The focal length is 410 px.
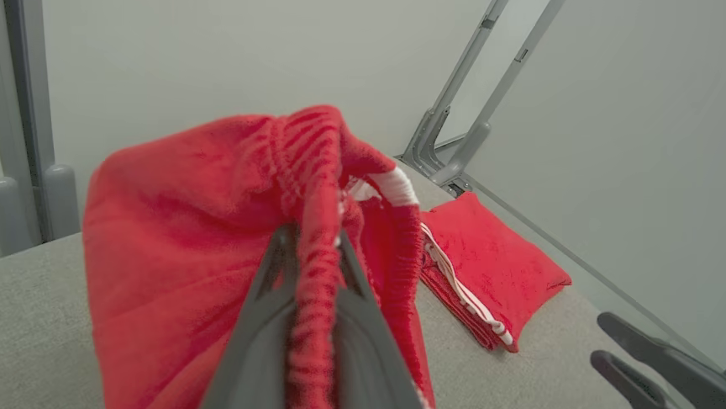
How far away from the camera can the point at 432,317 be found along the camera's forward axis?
1.301 ft

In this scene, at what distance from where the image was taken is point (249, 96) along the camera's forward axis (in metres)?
0.677

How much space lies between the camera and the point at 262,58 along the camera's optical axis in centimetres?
64.6

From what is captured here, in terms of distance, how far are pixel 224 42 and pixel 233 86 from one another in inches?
3.05

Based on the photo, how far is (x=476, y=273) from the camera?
46.1 cm

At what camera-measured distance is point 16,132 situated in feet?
1.477

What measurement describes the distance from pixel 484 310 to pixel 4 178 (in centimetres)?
59.1

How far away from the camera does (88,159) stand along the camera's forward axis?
21.33 inches

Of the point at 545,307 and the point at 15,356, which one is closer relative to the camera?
the point at 15,356

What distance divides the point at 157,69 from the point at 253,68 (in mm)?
156

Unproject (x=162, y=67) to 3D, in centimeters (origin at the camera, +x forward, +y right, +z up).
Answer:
(53.7, -27.5, 18.8)

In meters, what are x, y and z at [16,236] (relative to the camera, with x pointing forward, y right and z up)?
(0.521, -0.489, -0.044)

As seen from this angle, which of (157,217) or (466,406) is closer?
(157,217)

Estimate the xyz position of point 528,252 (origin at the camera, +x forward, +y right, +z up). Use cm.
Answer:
(52.5, 20.1, -6.0)

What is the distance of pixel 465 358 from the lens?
1.230 feet

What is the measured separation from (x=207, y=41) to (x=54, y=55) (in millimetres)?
195

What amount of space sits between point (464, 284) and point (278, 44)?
1.528ft

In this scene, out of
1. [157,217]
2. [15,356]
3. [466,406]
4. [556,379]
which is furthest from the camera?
[556,379]

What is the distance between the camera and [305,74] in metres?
0.731

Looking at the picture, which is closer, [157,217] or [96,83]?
[157,217]

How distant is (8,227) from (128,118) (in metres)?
0.222

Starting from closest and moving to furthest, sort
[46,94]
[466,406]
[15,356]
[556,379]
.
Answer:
1. [15,356]
2. [466,406]
3. [556,379]
4. [46,94]

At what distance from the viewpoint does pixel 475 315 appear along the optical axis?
1.312 ft
